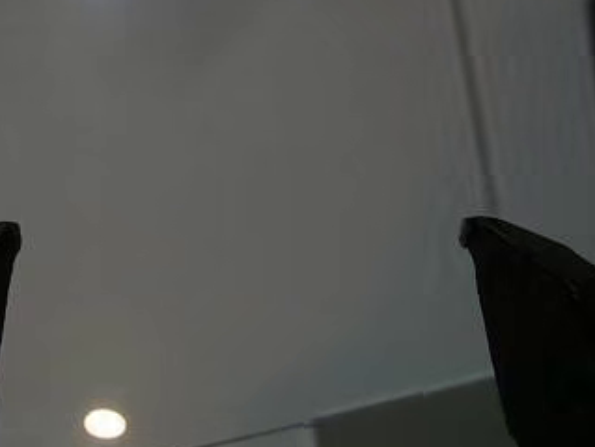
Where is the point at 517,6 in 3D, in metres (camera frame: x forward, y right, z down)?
(0.593, 0.167, -0.167)

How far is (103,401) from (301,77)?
1.319 feet

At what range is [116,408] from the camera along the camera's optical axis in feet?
2.587

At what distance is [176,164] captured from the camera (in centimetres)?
63.9

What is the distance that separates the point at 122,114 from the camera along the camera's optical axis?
1.988ft

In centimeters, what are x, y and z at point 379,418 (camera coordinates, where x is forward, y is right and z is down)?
(83.9, 8.2, 20.1)

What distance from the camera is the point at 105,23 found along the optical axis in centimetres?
56.6

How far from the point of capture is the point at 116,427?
79.9 cm

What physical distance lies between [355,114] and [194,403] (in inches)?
13.93

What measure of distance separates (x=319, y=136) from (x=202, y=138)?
0.323 ft

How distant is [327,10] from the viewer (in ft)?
1.924

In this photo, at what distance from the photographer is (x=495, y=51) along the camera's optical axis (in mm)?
611

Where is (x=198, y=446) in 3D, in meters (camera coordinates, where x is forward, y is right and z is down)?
(0.833, -0.108, 0.237)

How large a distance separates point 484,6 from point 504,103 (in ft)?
0.287

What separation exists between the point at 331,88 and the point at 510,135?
0.156 m

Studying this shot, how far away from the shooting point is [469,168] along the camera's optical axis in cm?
66.9

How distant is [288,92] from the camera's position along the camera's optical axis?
615 millimetres
